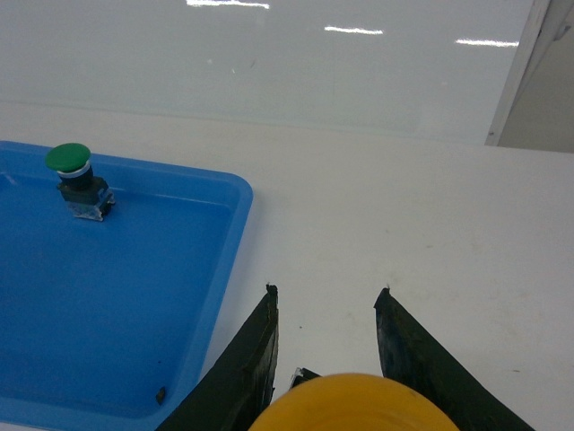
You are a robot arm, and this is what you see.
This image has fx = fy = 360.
Measure the straight-line distance from the green button @ <70, 160> to pixel <324, 189>. Answer in cm. -> Approximately 26 centimetres.
Give me the range from the camera to pixel <123, 206>. Answer in cm. -> Roughly 38 centimetres.
Which has the larger distance to the camera, the green button @ <70, 160> or the yellow button @ <354, 406>? -> I'd go with the green button.
how far away is the yellow button @ <354, 406> from pixel <465, 73>
Answer in cm. -> The distance is about 54 centimetres.
Where along the depth axis is pixel <409, 221>, counting from the camera? Answer in cm. -> It's about 41 centimetres away.
Looking at this photo, would you say pixel <550, 384> is nearer to the camera than pixel <465, 73>? Reply YES or NO. -> YES
Say the depth of pixel <403, 198>. Answer in cm. -> Maybe 43 centimetres.
What's the depth to pixel <324, 189>? Answer in cm. -> The camera is 43 centimetres from pixel <324, 189>.
